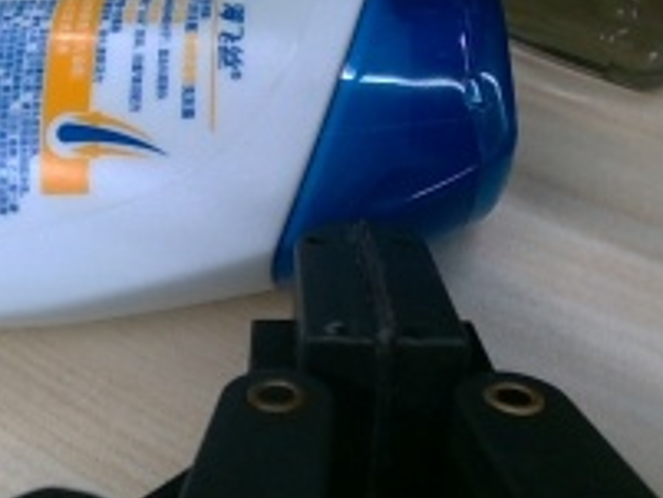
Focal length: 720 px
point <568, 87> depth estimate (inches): 5.8
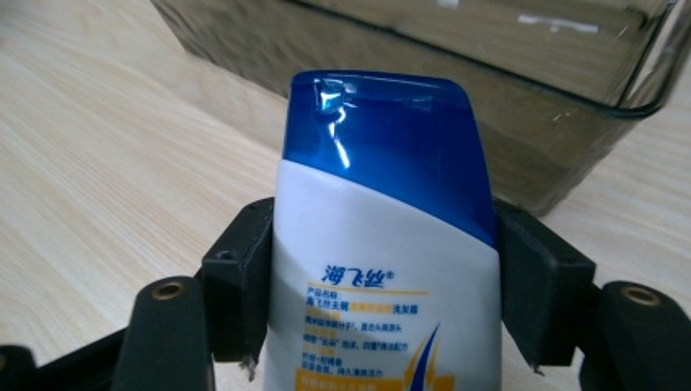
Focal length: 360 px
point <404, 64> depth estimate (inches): 5.1
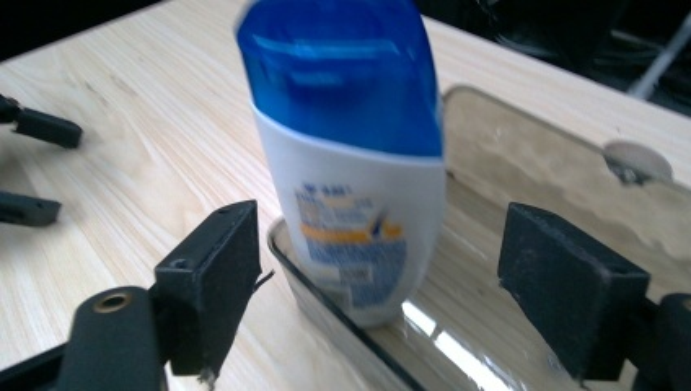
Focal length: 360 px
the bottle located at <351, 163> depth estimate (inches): 3.8
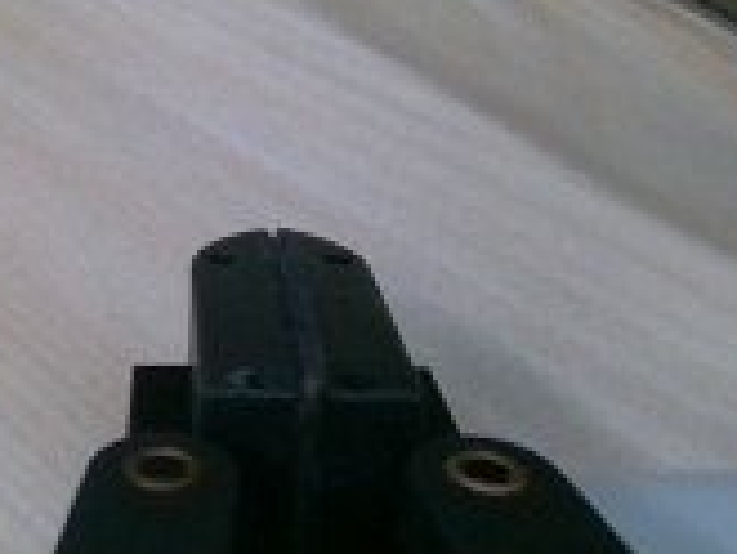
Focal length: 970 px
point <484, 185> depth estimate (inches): 5.8
